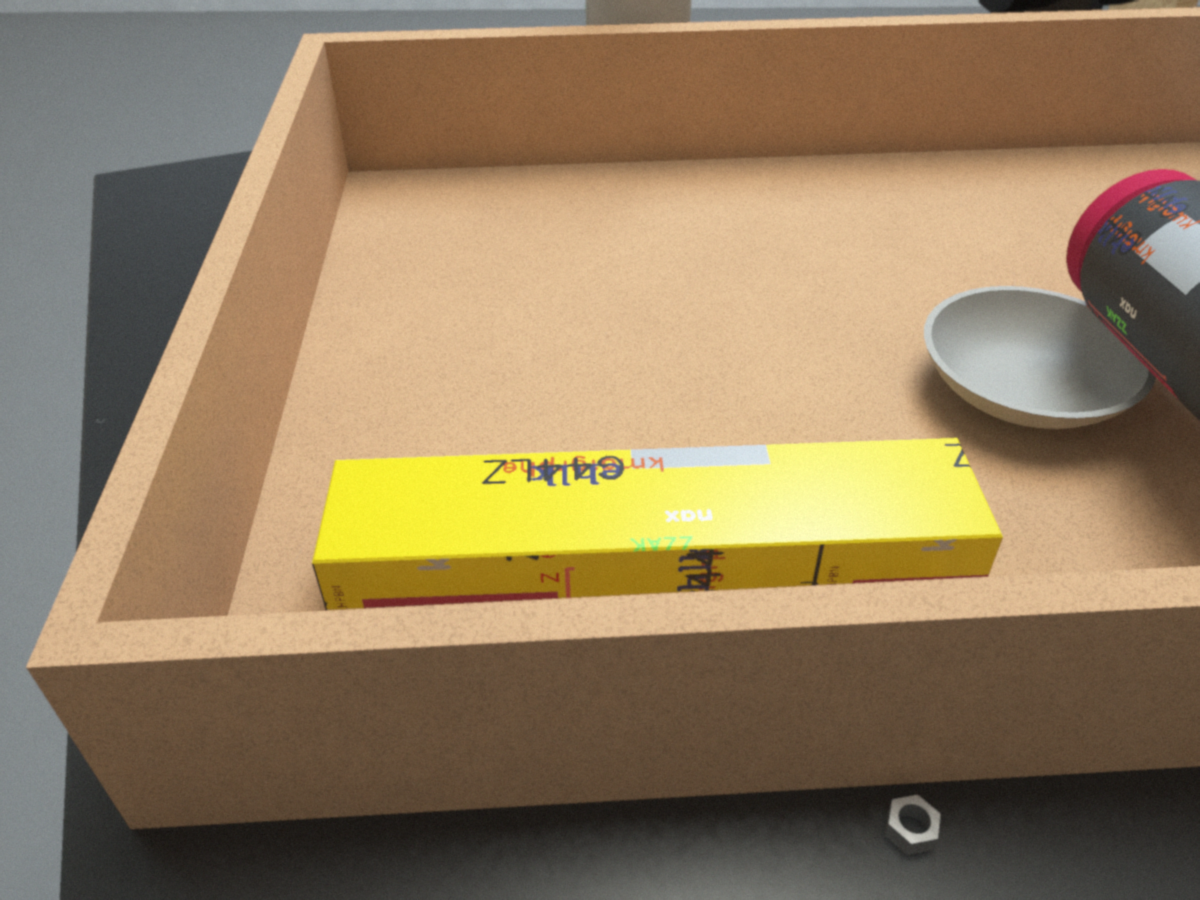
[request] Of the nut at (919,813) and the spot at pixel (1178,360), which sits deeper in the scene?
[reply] the spot at pixel (1178,360)
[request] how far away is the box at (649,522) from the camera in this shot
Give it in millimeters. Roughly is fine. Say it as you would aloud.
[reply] three hundred eleven millimetres
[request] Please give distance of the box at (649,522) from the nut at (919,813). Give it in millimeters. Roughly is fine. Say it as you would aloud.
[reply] one hundred twelve millimetres
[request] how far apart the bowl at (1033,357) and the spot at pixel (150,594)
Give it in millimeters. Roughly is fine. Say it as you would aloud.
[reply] three hundred fifty-one millimetres
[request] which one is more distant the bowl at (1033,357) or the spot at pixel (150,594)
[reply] the bowl at (1033,357)
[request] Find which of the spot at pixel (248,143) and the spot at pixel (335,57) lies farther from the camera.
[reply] the spot at pixel (248,143)
